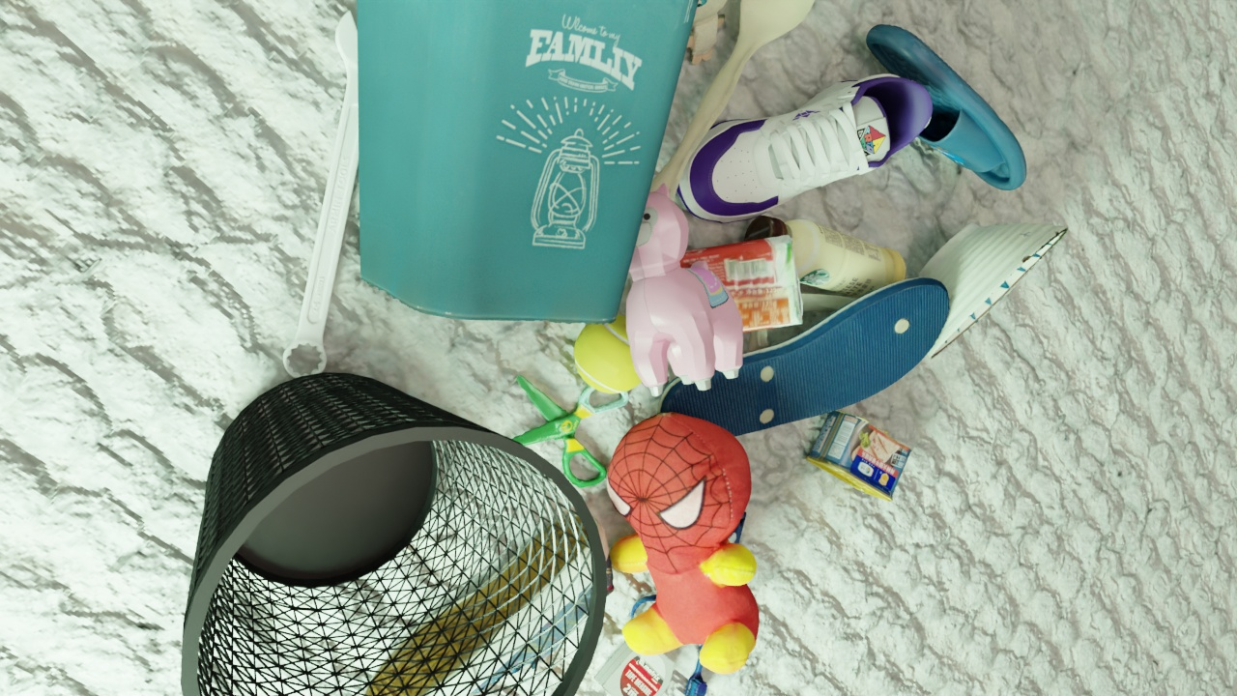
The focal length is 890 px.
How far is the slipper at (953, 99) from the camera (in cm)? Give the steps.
Edges: (865, 37), (1021, 184)
Actual size across the line of sight ≈ 20.5 cm
Size in the image = sqrt((1021 - 865)^2 + (184 - 37)^2) = 214 px
Distance from the camera = focal length * actual size / size in the image = 890 * 20.5 / 214 = 85.3 cm
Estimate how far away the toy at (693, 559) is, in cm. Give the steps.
Edges: (693, 416), (707, 670)
Actual size across the line of sight ≈ 21.5 cm
Size in the image = sqrt((707 - 693)^2 + (670 - 416)^2) = 254 px
Distance from the camera = focal length * actual size / size in the image = 890 * 21.5 / 254 = 75.3 cm
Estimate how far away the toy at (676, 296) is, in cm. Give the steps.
Edges: (664, 185), (686, 384)
Actual size across the line of sight ≈ 15.5 cm
Size in the image = sqrt((686 - 664)^2 + (384 - 185)^2) = 200 px
Distance from the camera = focal length * actual size / size in the image = 890 * 15.5 / 200 = 69.0 cm
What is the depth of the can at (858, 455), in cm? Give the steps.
Edges: (819, 429), (901, 473)
Actual size across the line of sight ≈ 9.3 cm
Size in the image = sqrt((901 - 819)^2 + (473 - 429)^2) = 93 px
Distance from the camera = focal length * actual size / size in the image = 890 * 9.3 / 93 = 89.0 cm
